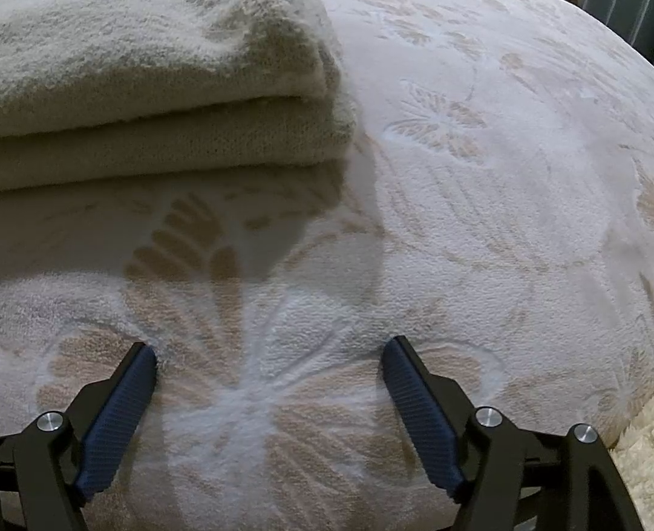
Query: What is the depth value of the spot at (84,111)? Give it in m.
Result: 0.106 m
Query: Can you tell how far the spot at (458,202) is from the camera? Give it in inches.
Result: 6.0 in
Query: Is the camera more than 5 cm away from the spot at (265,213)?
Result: yes
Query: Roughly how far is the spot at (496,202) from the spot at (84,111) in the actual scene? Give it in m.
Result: 0.174 m
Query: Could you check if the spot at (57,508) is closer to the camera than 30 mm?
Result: no
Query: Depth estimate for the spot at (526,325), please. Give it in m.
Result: 0.125 m
